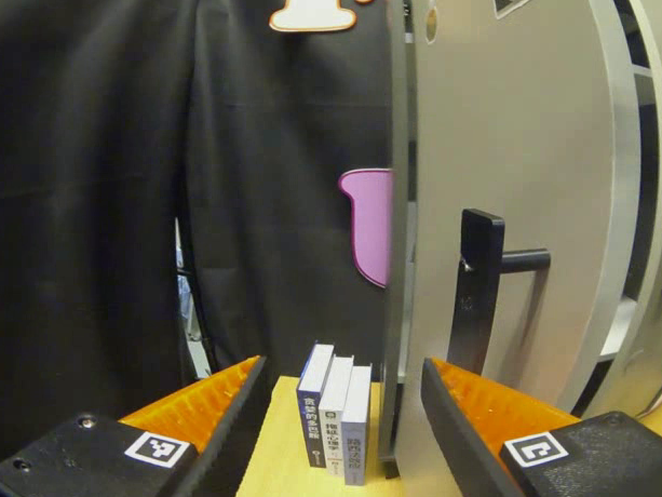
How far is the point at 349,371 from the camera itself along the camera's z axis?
570 mm

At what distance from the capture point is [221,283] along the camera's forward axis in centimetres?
74.0

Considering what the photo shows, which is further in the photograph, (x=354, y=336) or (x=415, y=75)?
(x=354, y=336)

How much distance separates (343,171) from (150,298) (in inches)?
19.08

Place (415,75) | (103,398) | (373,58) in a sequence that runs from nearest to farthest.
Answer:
(415,75) → (103,398) → (373,58)

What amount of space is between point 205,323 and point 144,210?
0.349 m

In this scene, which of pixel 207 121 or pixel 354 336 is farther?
pixel 354 336

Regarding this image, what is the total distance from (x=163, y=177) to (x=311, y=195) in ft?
1.009

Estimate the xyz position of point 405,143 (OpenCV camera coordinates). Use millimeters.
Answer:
(72, -115, 315)

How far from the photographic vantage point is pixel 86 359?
0.417 metres

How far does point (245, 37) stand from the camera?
60.3 centimetres

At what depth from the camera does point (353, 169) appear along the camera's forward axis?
0.693m

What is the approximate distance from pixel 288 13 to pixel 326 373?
0.793 meters

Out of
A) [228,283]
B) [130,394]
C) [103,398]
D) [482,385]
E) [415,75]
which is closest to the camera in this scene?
[482,385]

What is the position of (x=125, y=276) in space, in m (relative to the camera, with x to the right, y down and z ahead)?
(-0.353, 0.063, 0.520)

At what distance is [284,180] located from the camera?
0.709 meters

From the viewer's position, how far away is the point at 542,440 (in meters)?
0.065

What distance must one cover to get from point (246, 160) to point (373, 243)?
1.101 feet

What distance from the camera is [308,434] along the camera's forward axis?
0.528 m

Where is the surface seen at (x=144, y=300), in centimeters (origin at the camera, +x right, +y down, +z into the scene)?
(-34.7, 11.9, 57.1)

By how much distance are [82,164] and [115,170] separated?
7.3 centimetres

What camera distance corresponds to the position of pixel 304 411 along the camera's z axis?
19.84 inches

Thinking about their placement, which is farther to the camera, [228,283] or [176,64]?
[228,283]
